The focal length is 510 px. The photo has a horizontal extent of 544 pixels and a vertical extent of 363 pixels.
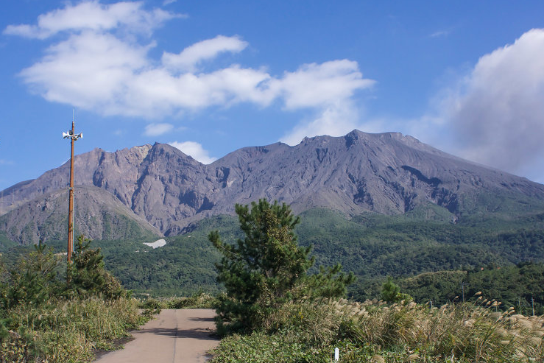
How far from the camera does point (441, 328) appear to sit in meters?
8.00

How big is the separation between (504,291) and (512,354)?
1364 inches

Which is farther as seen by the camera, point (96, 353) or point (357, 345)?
point (96, 353)

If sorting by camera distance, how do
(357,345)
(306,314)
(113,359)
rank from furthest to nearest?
(306,314)
(113,359)
(357,345)

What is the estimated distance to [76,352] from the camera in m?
10.9

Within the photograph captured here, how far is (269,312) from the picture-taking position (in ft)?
48.5

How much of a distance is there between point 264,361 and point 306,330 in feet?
9.76

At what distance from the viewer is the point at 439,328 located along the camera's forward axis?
8096 mm

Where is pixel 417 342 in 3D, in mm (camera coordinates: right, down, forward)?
(2368, 2644, 8383)

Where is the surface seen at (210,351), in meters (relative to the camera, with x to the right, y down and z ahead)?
(-1.61, 4.47, 13.15)

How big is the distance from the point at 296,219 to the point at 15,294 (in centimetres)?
881

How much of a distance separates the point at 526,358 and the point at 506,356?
0.39m

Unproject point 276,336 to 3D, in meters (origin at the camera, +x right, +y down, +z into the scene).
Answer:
(0.11, 4.11, 13.31)

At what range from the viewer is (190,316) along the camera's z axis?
80.7 feet

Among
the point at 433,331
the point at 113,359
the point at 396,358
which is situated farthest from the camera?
the point at 113,359

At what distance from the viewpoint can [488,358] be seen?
5999mm

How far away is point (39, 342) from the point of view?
9.94m

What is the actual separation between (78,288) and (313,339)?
36.1 ft

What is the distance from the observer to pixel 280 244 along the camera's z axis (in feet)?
50.1

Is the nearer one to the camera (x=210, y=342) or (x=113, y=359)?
(x=113, y=359)

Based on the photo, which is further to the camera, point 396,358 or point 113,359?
point 113,359

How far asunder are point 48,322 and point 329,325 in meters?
7.60

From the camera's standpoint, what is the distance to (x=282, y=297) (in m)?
15.2
